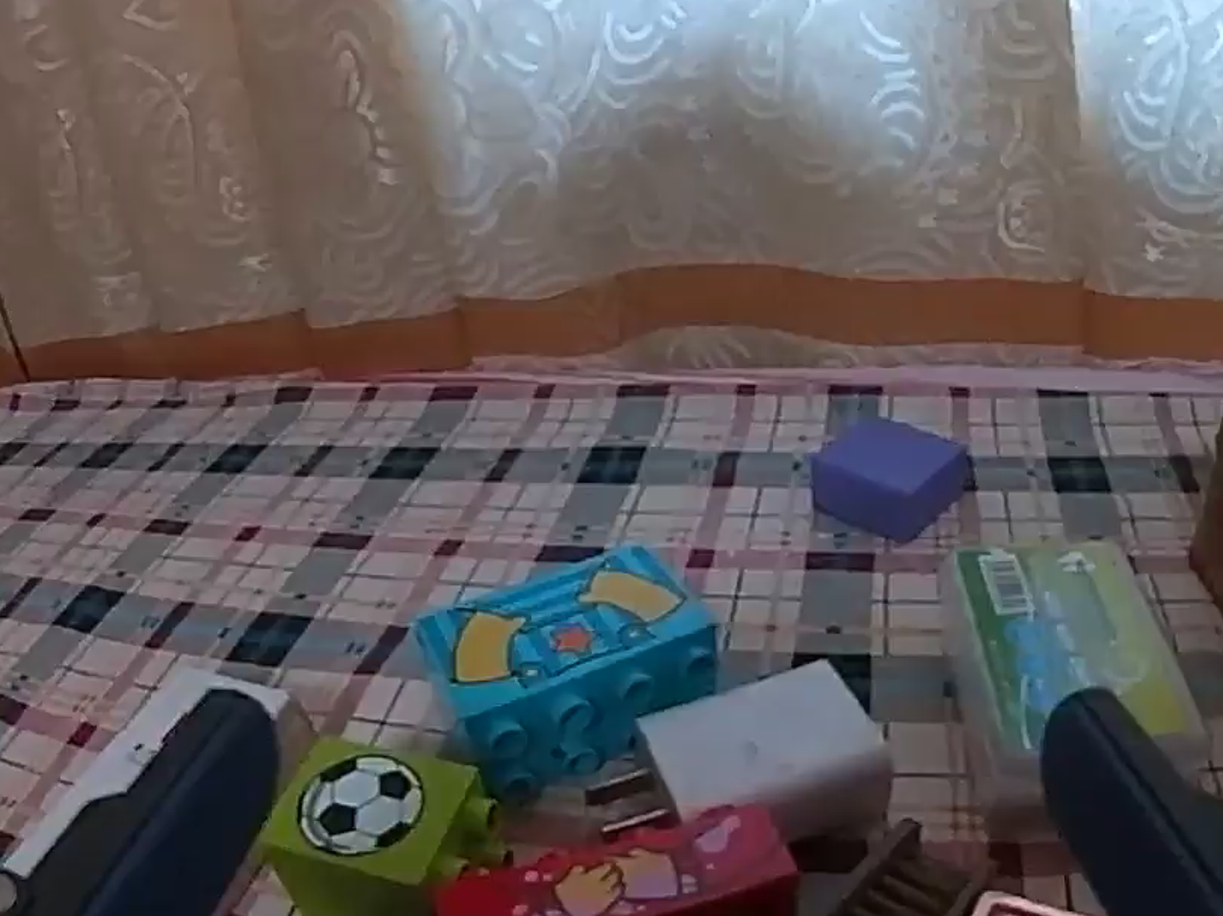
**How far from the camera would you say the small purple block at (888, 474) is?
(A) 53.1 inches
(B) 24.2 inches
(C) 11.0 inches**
(C) 11.0 inches

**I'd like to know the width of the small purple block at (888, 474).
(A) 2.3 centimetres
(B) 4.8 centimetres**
(B) 4.8 centimetres

